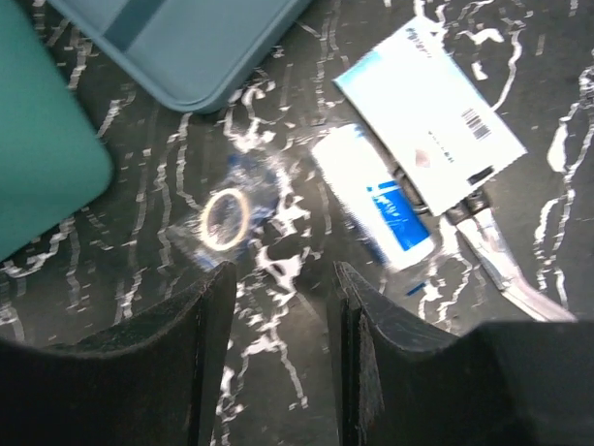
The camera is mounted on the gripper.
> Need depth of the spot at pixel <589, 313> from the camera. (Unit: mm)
216 millimetres
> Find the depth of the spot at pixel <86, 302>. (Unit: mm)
253 millimetres
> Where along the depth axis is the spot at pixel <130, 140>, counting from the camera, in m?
0.245 metres
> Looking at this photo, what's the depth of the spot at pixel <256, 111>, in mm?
235 millimetres
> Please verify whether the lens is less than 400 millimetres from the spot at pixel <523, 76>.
yes
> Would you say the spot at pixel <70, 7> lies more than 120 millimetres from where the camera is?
yes
